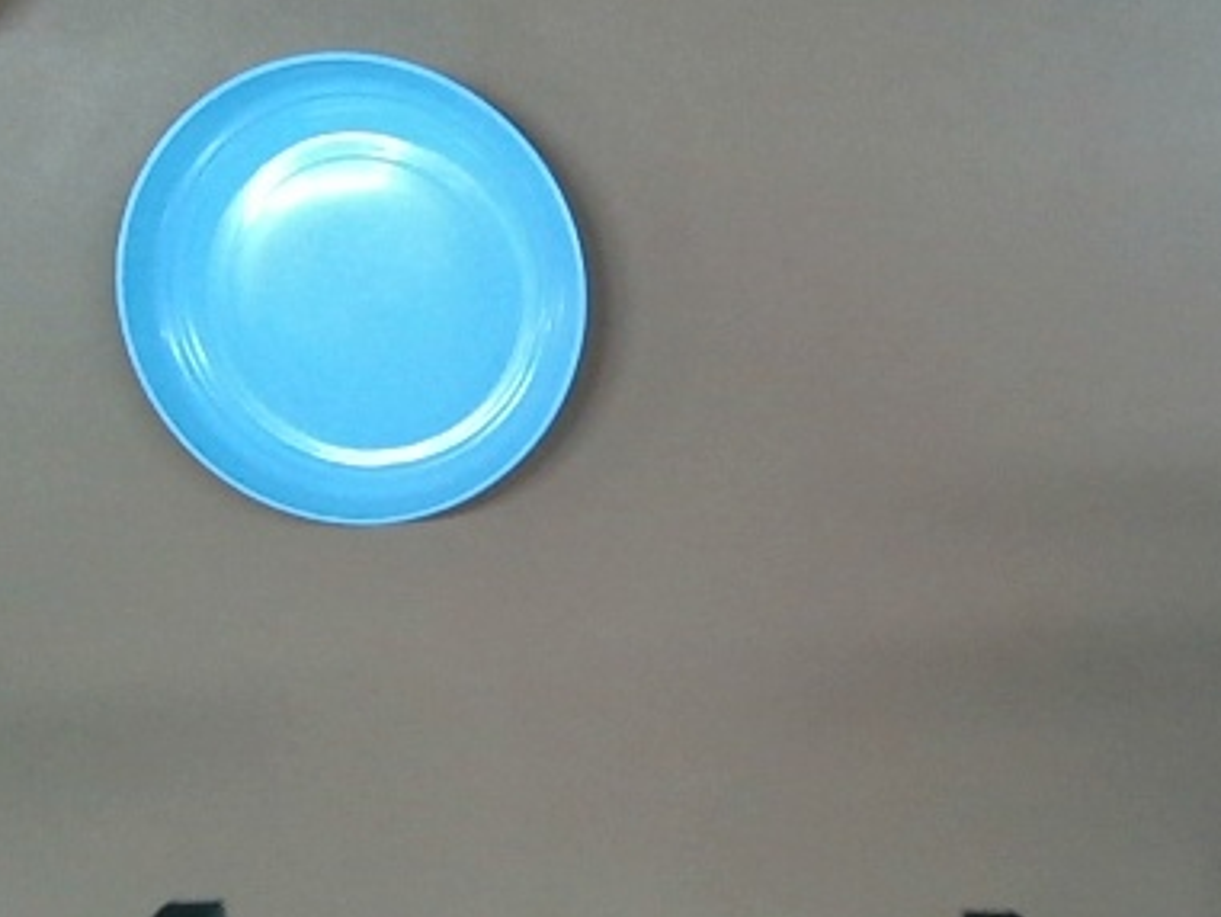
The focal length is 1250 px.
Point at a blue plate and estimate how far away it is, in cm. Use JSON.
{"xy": [347, 251], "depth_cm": 53.7}
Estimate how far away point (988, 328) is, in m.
0.551
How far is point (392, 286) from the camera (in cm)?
54.0
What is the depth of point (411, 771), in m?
0.592
